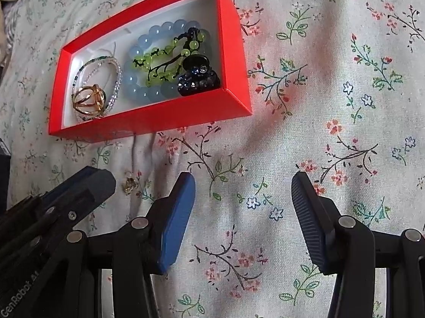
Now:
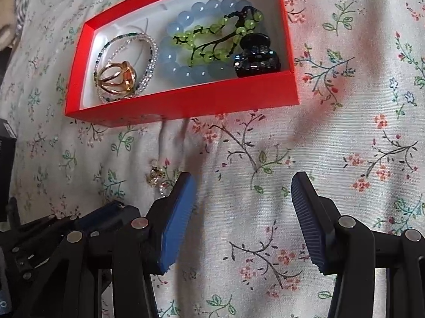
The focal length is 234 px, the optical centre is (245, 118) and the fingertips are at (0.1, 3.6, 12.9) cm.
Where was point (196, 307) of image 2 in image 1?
[170, 306]
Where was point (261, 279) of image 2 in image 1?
[224, 281]
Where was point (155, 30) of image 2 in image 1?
[121, 53]
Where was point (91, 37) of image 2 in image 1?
[68, 61]
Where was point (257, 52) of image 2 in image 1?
[198, 72]
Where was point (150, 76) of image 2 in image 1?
[115, 97]
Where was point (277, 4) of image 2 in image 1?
[218, 23]
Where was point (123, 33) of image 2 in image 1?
[95, 57]
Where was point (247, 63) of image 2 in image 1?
[189, 83]
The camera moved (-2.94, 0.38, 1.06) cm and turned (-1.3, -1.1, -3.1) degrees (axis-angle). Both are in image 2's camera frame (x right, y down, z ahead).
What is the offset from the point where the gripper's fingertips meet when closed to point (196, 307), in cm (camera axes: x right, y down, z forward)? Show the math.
Match in image 1: (170, 306)
Lens distortion: too large to triangulate
Depth ≈ 13.1 cm
Right of the camera ≈ -3.7 cm
Down from the camera ≈ 14.3 cm
From the fingertips = (right, down, depth) − fingertips = (-3.7, 14.3, 13.1) − (0.1, 3.6, 12.9) = (-3.8, 10.7, 0.2) cm
Would the fingertips close on that exact spot? no
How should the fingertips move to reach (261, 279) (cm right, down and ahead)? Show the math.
Match in image 1: (224, 281)
Lens distortion: too large to triangulate
Depth ≈ 13.1 cm
Right of the camera ≈ 1.1 cm
Down from the camera ≈ 11.0 cm
From the fingertips = (right, down, depth) − fingertips = (1.1, 11.0, 13.1) − (0.1, 3.6, 12.9) = (1.0, 7.4, 0.2) cm
Would the fingertips close on that exact spot? no
